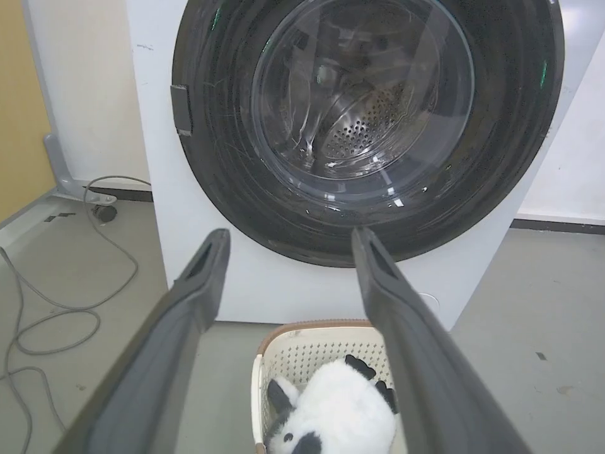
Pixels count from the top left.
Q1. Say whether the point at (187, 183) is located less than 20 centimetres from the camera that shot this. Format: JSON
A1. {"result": false}

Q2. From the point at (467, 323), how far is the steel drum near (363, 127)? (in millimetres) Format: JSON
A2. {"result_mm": 574}

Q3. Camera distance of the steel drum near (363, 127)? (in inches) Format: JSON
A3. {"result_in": 19}

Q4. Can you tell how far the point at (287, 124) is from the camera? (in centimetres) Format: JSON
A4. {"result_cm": 47}

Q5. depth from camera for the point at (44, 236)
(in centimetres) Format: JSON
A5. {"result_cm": 89}

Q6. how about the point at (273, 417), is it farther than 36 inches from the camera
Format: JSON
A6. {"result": false}

